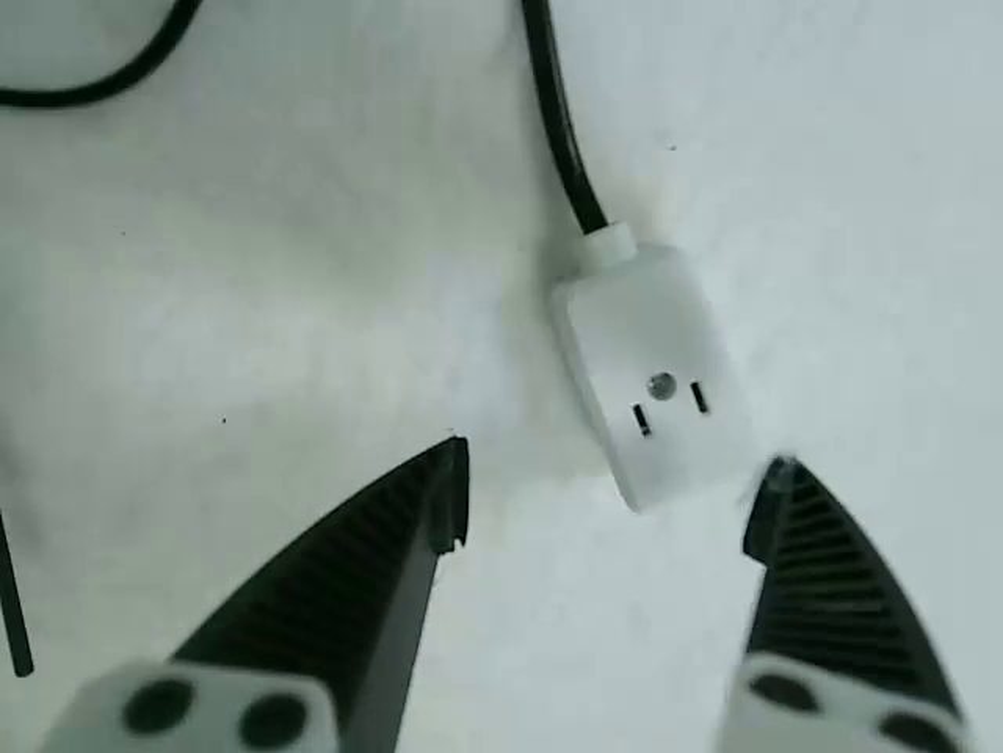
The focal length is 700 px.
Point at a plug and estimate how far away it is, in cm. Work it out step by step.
Position in the image: (646, 356)
Edges: (599, 231), (695, 489)
Size in the image = sqrt((695 - 599)^2 + (489 - 231)^2) = 275 px
True size ≈ 5.5 cm
Distance = focal length * true size / size in the image = 700 * 5.5 / 275 = 14.0 cm
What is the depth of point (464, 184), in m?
0.145
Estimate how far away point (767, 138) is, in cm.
14.6
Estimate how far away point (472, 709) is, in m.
0.189
